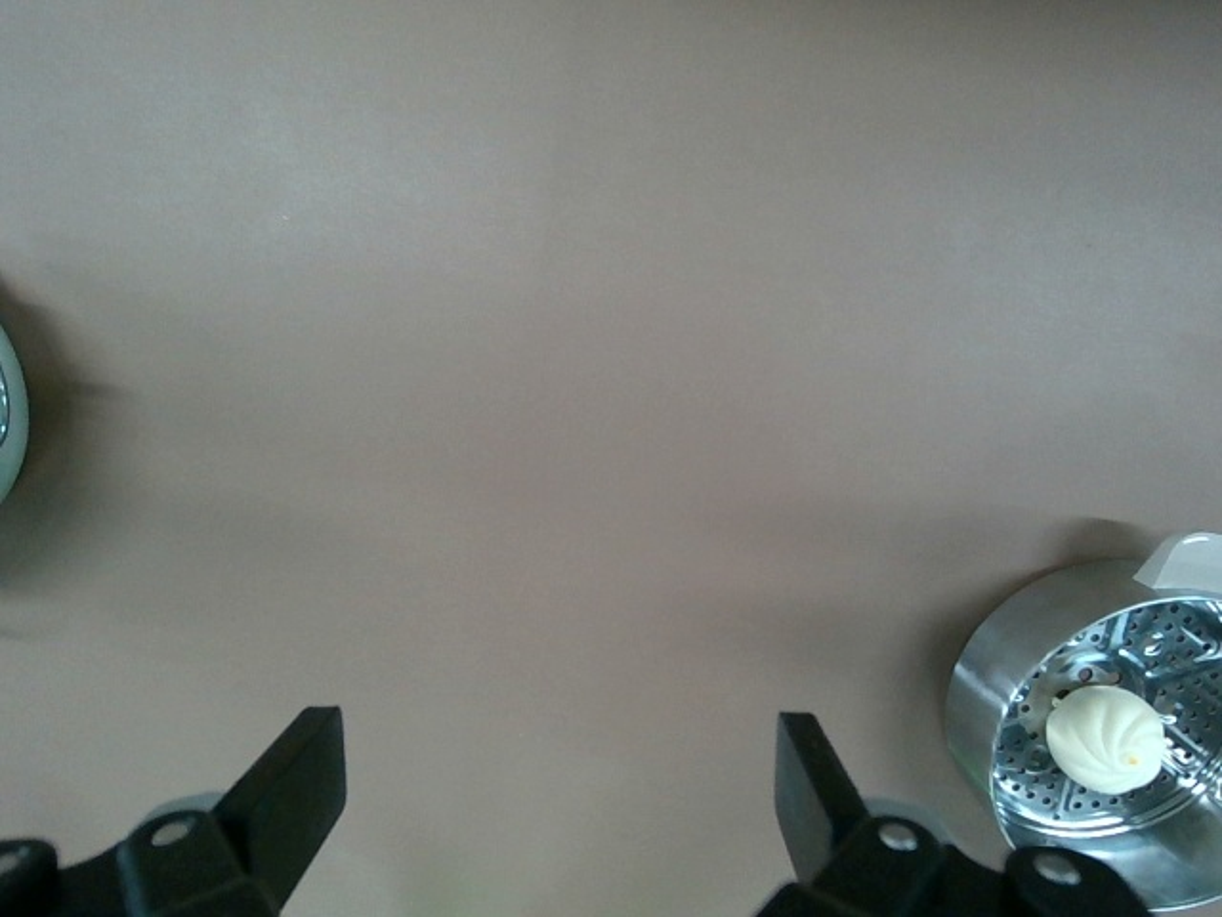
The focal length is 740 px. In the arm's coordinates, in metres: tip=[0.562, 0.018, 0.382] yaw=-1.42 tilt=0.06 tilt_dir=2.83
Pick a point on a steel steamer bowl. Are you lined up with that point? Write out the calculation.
Steel steamer bowl: at (1083, 625)
Where the gripper would land: (609, 454)
Error right in the image ≈ 0.311 m
Error up in the image ≈ -0.106 m
Image right, in the arm's axes = (cos(yaw), sin(yaw)) = (cos(-1.42), sin(-1.42)) = (0.150, -0.989)
Image up, in the arm's axes = (-sin(yaw), cos(yaw)) = (0.989, 0.150)
Move = error right * image right + error up * image up = 0.311 * (0.150, -0.989) + (-0.106) * (0.989, 0.150) = (-0.058, -0.323) m
Target = tip + move = (0.562, 0.018) + (-0.058, -0.323) = (0.504, -0.305) m
Length of the move = sqrt((-0.058)^2 + (-0.323)^2) = 0.328 m
Lined up (within 0.02 m)? 0.328 >= 0.02, so no
